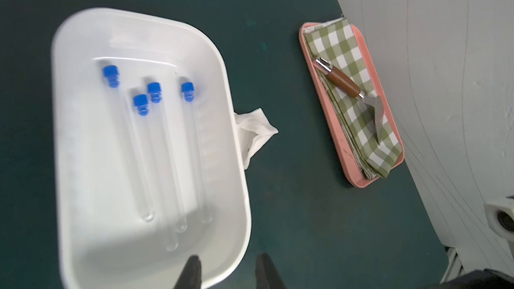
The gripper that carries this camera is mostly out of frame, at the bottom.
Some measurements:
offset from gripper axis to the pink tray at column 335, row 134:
18.8 centimetres right, then 12.2 centimetres down
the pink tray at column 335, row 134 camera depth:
44.9 centimetres
